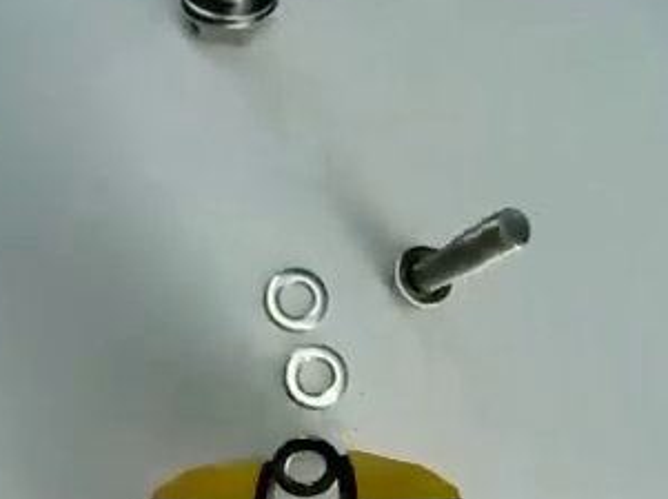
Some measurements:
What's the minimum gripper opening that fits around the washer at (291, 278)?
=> ~1.9 cm
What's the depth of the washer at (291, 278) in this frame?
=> ~14.3 cm
